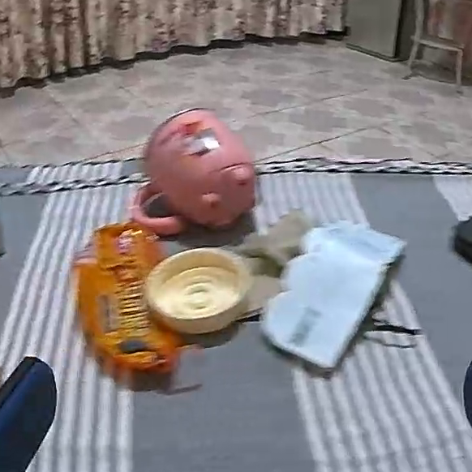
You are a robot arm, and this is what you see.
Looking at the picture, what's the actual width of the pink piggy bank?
Roughly 0.081m
